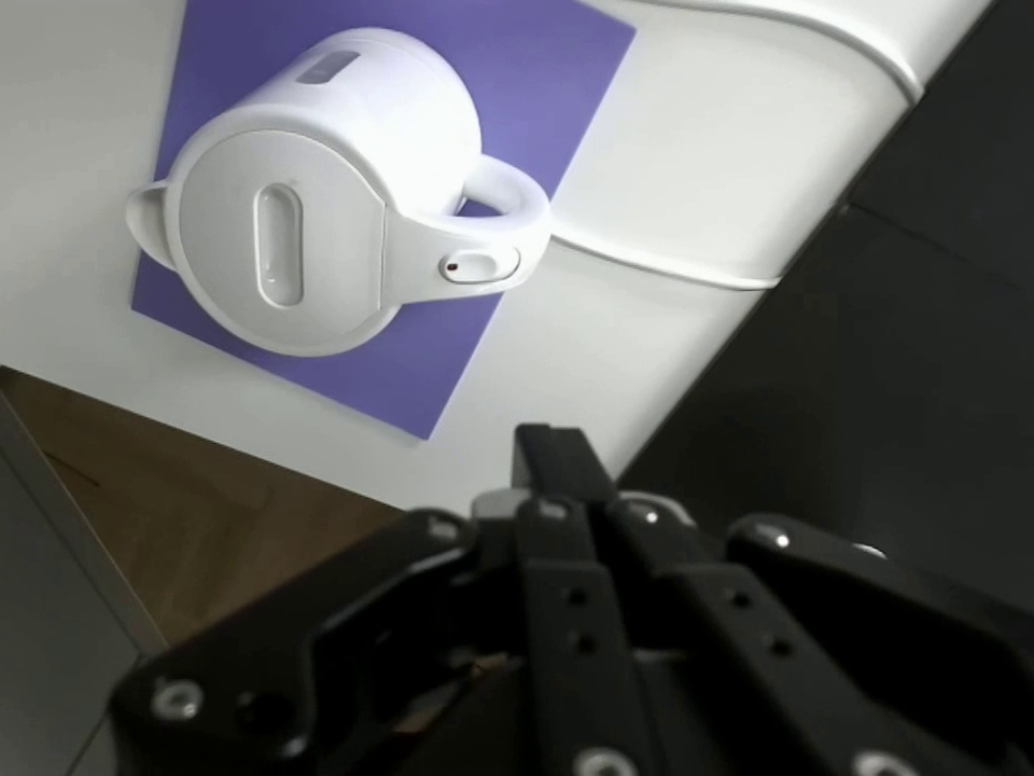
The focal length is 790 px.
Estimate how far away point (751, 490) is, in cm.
58.2
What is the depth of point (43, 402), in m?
1.77
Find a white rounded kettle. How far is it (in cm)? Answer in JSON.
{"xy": [308, 233], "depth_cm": 35.5}
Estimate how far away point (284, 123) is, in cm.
33.7
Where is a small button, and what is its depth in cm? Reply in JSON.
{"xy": [480, 265], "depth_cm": 35.8}
